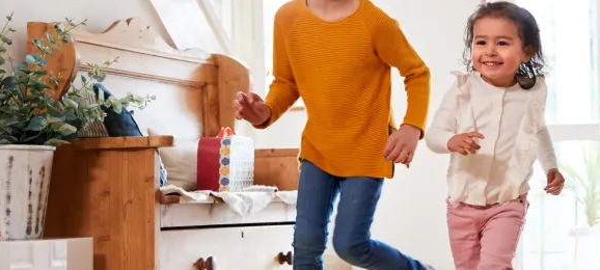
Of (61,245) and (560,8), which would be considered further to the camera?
(560,8)

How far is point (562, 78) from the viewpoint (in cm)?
418

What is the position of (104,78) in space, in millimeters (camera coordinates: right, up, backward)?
(-548, 160, -2915)

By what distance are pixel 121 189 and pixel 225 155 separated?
0.45m

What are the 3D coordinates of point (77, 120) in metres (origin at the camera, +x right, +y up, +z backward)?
(-0.58, 0.04, -2.71)

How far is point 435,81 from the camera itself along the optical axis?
13.3 feet

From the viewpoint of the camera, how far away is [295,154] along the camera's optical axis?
10.8 feet

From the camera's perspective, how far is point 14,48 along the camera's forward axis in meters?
2.91

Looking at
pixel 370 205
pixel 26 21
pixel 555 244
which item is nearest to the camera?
pixel 370 205

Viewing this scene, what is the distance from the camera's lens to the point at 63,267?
253 centimetres

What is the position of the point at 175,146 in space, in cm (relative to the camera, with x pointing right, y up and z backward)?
(-37, -4, -314)

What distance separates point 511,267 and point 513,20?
59 cm

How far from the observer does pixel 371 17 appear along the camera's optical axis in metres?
2.52

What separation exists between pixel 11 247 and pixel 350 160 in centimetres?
81

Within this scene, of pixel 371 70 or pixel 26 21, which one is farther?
pixel 26 21

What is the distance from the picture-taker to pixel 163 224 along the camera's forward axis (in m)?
2.68

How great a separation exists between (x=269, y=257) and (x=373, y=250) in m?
0.58

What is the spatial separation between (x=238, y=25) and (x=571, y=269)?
179cm

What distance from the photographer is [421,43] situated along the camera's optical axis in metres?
4.11

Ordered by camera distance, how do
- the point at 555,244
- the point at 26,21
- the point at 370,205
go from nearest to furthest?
the point at 370,205
the point at 26,21
the point at 555,244

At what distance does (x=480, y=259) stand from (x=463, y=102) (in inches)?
14.9

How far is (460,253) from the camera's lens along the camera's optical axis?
7.73ft

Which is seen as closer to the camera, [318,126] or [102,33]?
[318,126]
